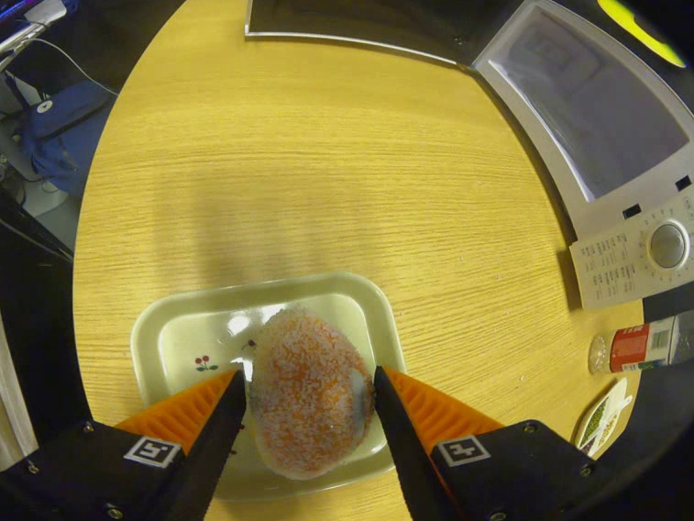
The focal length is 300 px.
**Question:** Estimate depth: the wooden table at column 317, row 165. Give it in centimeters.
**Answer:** 20.5 centimeters

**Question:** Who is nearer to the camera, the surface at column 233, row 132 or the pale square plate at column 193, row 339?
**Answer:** the pale square plate at column 193, row 339

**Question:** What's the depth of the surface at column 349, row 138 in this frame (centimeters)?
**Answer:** 22.2 centimeters

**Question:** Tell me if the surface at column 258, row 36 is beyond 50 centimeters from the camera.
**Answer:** no

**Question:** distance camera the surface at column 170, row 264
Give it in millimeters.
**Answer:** 154 millimeters

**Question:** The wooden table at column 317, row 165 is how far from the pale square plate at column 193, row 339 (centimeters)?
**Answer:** 15.9 centimeters

